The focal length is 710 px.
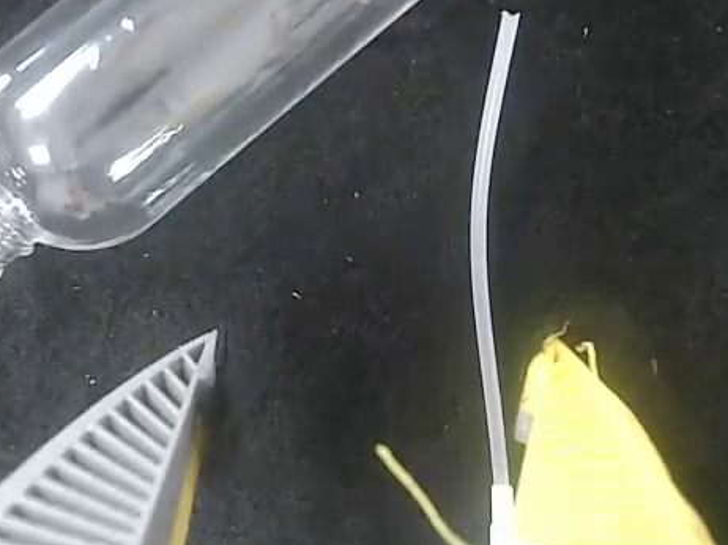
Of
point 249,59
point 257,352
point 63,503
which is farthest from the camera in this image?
point 257,352

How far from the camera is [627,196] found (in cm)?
16.1

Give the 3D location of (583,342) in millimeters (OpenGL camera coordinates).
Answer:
(46, -15, -158)

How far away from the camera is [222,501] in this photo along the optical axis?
151 mm

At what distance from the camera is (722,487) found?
0.16 m

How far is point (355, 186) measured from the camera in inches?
6.25

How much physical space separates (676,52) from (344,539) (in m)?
0.13

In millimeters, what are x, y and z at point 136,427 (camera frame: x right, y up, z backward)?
(-34, -23, -104)

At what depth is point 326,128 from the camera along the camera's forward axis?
0.16m

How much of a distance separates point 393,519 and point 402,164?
0.249ft

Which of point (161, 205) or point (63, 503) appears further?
point (161, 205)

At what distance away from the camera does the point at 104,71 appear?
12.5 centimetres

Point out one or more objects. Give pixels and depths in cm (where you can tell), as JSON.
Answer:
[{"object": "thin dip tube", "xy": [479, 230], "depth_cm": 15.9}, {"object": "clear bottle", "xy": [191, 57]}]

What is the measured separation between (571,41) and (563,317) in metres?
0.06

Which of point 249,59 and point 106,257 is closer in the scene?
point 249,59

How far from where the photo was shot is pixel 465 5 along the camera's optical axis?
6.46 inches

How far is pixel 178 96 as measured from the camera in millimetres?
127

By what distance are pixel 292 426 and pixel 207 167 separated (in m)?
0.06
